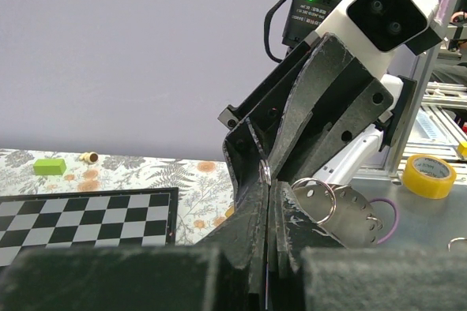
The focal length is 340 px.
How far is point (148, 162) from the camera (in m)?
0.76
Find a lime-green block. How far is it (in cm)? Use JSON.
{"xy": [49, 166], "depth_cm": 69.1}
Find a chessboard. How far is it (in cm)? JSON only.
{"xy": [117, 218], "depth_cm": 58.3}
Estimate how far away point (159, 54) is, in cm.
67.8
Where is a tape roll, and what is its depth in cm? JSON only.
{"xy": [428, 174], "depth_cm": 75.6}
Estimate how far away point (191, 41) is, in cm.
66.8
